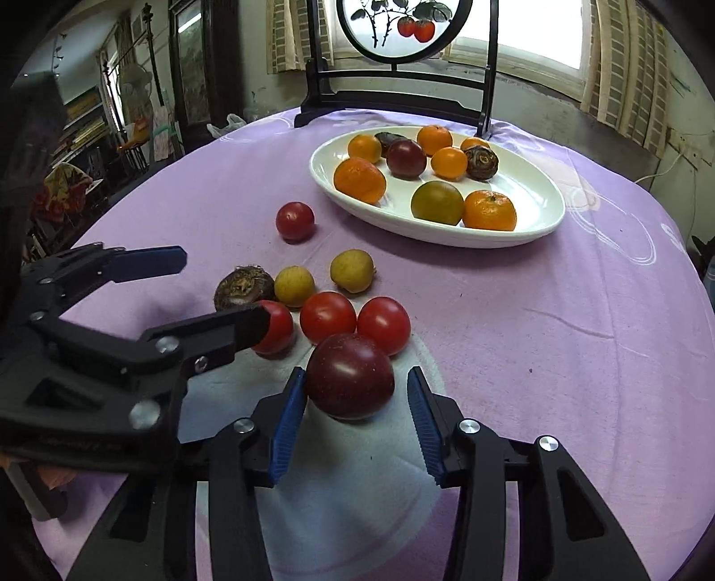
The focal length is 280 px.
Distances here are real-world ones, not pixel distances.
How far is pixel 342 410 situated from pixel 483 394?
0.247 feet

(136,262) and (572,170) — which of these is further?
(572,170)

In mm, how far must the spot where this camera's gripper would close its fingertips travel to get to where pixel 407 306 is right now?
59

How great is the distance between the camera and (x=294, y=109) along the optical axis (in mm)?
505

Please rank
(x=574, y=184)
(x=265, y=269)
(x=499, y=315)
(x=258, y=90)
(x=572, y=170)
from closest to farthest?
1. (x=499, y=315)
2. (x=265, y=269)
3. (x=574, y=184)
4. (x=572, y=170)
5. (x=258, y=90)

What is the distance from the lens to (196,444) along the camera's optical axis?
6.8cm

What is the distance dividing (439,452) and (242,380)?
0.112 meters

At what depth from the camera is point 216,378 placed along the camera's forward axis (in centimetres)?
13.9

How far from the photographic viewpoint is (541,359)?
138 mm

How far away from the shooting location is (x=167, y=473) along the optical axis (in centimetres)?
5.0

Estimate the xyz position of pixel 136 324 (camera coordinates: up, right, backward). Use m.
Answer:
(-0.016, -0.174, -0.164)

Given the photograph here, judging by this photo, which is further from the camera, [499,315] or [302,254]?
[302,254]

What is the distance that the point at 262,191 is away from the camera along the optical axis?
267 mm

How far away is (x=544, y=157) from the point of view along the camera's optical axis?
318 millimetres

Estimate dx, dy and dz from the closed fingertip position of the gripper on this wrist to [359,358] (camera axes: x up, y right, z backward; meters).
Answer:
(0.015, -0.001, 0.019)

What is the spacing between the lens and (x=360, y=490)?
10.3 centimetres

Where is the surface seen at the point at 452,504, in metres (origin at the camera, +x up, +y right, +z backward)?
(-0.090, 0.042, -0.095)

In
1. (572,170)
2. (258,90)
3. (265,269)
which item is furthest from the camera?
(258,90)

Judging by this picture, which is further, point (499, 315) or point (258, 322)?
point (499, 315)

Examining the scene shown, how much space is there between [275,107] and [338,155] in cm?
133.7

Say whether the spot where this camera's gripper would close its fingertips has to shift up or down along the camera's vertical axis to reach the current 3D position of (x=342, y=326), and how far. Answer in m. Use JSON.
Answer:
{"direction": "up", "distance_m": 0.026}

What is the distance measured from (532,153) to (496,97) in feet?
2.193

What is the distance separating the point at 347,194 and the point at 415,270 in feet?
0.266

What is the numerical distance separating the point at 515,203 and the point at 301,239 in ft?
0.696

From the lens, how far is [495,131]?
0.400 meters

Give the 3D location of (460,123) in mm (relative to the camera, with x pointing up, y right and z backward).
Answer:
(307, 172, -369)

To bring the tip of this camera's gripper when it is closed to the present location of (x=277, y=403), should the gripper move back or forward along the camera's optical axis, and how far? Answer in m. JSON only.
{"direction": "back", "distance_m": 0.039}
